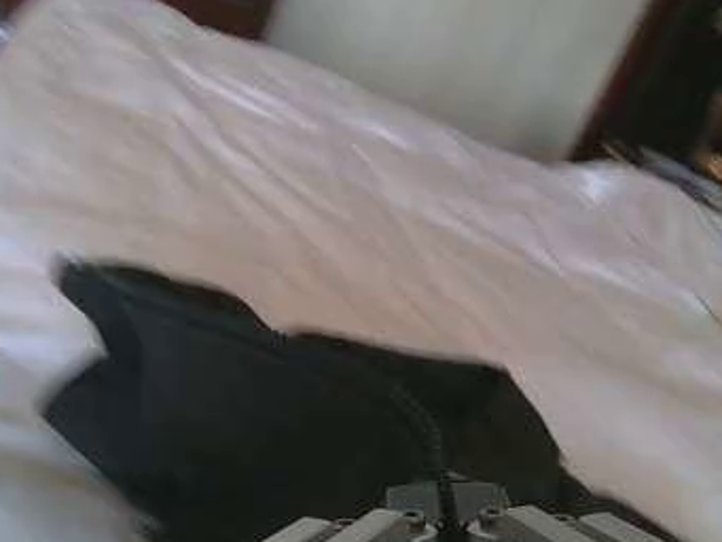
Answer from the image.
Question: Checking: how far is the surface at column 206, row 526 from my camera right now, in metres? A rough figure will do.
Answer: Roughly 0.42 metres

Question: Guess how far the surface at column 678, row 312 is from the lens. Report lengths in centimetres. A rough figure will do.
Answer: Roughly 117 centimetres

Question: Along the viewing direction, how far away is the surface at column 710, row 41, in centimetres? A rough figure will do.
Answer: Roughly 370 centimetres

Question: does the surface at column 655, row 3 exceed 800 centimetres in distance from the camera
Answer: No

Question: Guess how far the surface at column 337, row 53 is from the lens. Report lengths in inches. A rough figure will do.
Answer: Roughly 142 inches

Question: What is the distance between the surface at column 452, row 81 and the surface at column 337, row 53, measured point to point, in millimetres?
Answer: Roughly 531 millimetres

